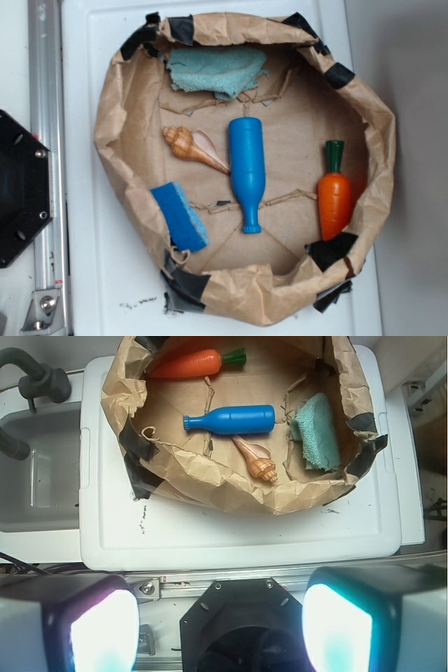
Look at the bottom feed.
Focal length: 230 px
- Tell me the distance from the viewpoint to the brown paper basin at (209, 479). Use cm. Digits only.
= 18.2
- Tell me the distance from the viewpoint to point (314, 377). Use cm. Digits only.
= 29.1
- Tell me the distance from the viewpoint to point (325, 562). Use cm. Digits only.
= 28.6
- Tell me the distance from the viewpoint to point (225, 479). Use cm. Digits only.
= 18.1
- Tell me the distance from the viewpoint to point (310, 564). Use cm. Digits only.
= 28.6
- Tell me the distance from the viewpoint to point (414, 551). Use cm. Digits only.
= 28.5
